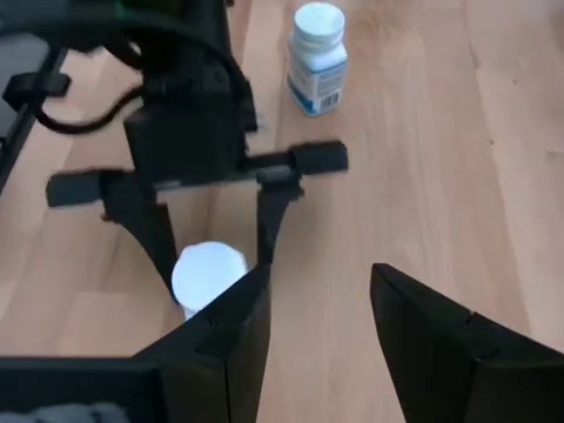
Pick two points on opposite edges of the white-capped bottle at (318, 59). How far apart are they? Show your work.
Real size ≈ 4.8 cm
Endpoints: (289, 59), (347, 59)
Size in pixels = 347 - 289 = 58 px
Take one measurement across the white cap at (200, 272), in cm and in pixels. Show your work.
Real size ≈ 3.9 cm
Endpoints: (174, 293), (232, 248)
Size in pixels = √((232 - 174)² + (293 - 248)²) = 73 px
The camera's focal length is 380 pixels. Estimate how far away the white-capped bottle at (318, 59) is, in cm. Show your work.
Depth = focal length · real size / size in pixels = 380 · 4.8 / 58 = 31.4 cm
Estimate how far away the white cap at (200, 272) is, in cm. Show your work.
Depth = focal length · real size / size in pixels = 380 · 3.9 / 73 = 20.3 cm
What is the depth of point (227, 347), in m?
0.06
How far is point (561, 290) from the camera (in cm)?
27.8
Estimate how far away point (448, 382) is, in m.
0.07
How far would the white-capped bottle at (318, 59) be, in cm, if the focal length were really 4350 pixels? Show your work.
Depth = focal length · real size / size in pixels = 4350 · 4.8 / 58 = 360.0 cm
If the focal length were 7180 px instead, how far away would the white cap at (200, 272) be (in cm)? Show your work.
Depth = focal length · real size / size in pixels = 7180 · 3.9 / 73 = 383.6 cm
